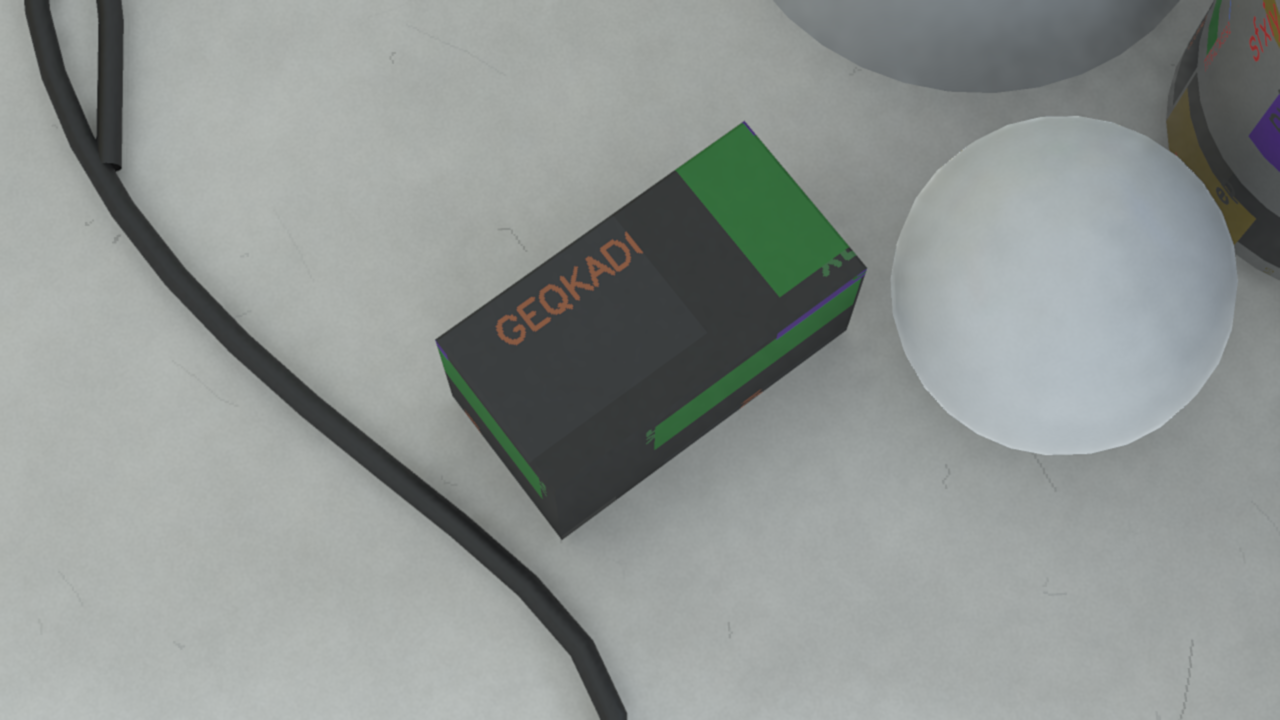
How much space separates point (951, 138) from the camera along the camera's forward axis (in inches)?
17.81

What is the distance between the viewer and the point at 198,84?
1.494 ft

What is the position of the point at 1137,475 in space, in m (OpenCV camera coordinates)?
(0.104, 0.024, 0.431)

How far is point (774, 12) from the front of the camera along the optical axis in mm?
461

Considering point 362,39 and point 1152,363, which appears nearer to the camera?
point 1152,363

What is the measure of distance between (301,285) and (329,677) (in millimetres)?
84

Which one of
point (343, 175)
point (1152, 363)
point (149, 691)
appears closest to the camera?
point (1152, 363)

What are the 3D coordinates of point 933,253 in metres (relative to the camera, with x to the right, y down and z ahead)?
(0.055, -0.020, 0.390)

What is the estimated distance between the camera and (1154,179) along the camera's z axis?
38.3 centimetres

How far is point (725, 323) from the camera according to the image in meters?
0.396

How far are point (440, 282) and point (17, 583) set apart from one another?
4.21 inches

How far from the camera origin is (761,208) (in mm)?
403

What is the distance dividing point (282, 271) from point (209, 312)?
19 millimetres

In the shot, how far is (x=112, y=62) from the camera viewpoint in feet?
1.479

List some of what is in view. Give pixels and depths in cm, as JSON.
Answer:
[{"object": "ball", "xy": [1064, 285], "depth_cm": 37.5}]

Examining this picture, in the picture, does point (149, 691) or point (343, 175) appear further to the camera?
point (343, 175)

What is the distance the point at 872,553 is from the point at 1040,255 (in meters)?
0.081

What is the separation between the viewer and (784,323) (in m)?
0.396
